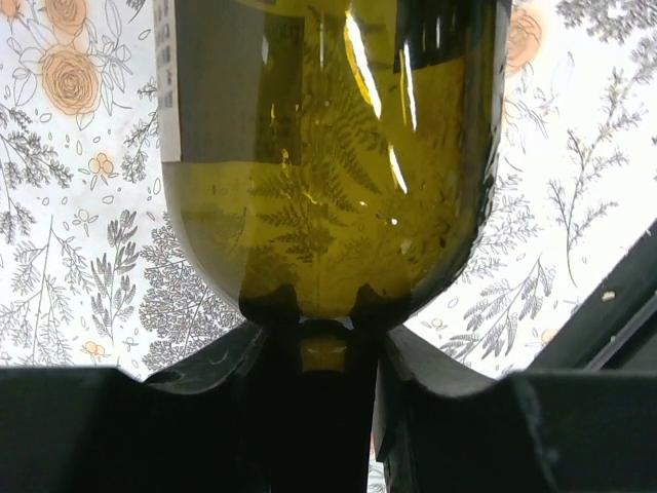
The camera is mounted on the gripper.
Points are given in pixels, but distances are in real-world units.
Question: Between the spot at pixel <634, 353> and the spot at pixel <35, 268>, how far is it? Round it.
Answer: 41 cm

Question: Range to the spot at pixel <320, 52>? Round it.
Answer: 7 cm

Question: Is the spot at pixel <151, 397> or is the spot at pixel <393, 395> the farther one from the camera?
Answer: The spot at pixel <393, 395>

